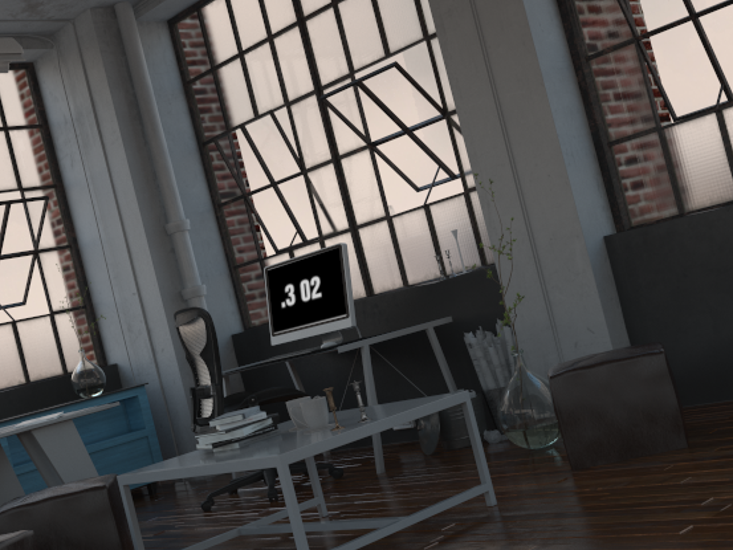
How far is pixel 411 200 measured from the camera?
38.3 m

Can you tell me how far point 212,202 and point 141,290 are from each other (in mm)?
838

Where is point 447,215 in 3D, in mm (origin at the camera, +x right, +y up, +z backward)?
(463, 344, -6890)

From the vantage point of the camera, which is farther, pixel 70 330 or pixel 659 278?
pixel 70 330

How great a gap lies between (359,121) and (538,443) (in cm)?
243

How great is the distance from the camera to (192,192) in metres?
8.15

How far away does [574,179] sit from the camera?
5.96m

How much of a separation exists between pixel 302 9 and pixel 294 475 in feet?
9.51

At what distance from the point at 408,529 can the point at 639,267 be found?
2180mm

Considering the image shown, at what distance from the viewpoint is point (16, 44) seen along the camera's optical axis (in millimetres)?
6143

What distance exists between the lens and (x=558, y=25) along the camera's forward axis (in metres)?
6.14

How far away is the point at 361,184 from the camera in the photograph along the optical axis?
24.0ft

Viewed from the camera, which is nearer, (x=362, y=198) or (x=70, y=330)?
(x=362, y=198)

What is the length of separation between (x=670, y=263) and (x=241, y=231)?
329 cm

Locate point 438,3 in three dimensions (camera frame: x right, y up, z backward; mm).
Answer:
(372, 1434, -6305)

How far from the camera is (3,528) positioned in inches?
176

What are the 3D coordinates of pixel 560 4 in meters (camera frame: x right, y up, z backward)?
(0.98, 1.38, -6.16)

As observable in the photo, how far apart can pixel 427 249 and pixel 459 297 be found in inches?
17.3

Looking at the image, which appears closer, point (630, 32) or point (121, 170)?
point (630, 32)

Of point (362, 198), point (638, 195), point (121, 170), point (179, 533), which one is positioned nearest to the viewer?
point (179, 533)

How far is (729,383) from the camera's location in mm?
5702

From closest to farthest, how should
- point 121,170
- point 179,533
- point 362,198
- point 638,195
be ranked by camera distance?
point 179,533
point 638,195
point 362,198
point 121,170

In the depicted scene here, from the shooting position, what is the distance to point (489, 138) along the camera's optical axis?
6213 mm
